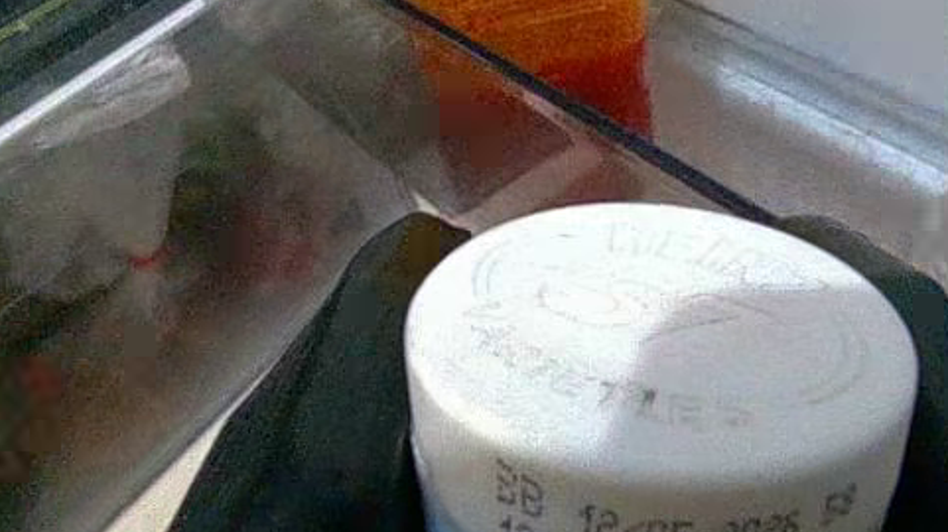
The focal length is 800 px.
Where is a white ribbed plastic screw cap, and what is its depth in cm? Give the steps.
Location: (665, 395)
Edge pixels: (412, 438), (905, 438)
Size in the image = 905 − 412 = 493 px
True size ≈ 3.5 cm
Depth = focal length × true size ÷ size in the image = 800 × 3.5 ÷ 493 = 5.7 cm
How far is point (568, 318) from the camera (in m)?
0.062
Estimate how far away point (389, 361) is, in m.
0.063
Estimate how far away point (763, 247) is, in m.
0.072
